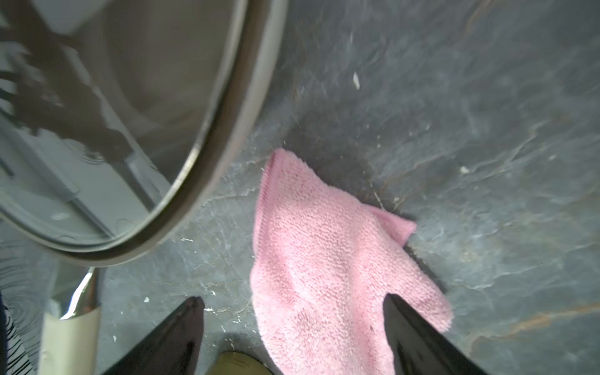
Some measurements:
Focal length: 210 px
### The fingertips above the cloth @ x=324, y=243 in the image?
no

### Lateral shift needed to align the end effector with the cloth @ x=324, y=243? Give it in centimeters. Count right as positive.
1.8

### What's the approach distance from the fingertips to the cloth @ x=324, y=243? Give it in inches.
1.5

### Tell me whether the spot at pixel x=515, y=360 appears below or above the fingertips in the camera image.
below

